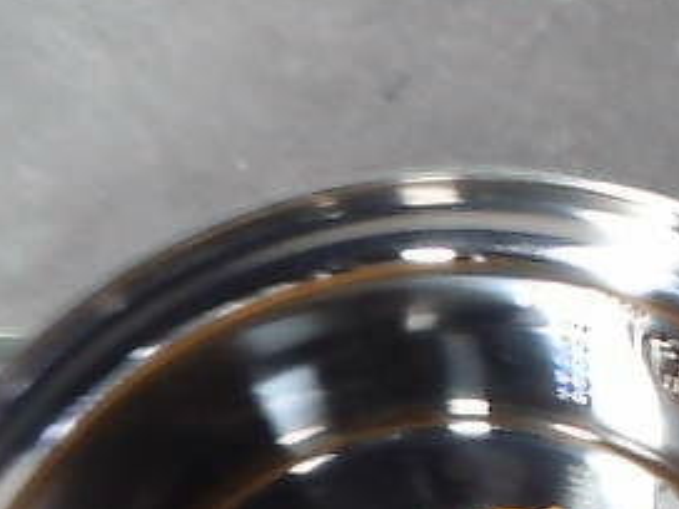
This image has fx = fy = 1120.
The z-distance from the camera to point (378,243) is 26 centimeters.
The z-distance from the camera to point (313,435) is 29 centimeters.
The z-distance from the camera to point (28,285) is 45 centimeters.
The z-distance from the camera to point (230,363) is 27 centimeters.
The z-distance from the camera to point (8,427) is 25 centimeters.
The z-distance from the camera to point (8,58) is 54 centimeters.
